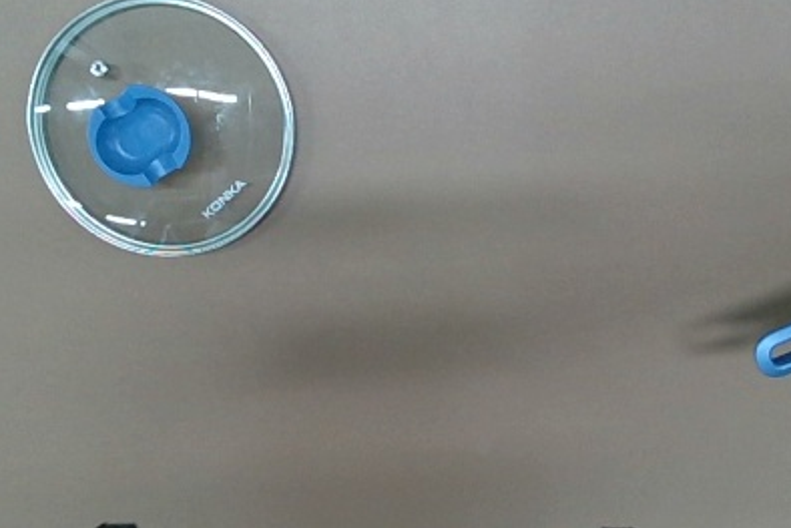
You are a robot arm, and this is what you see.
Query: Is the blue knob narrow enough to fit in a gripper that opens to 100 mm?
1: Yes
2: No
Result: 1
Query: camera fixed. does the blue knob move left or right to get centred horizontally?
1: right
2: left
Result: 1
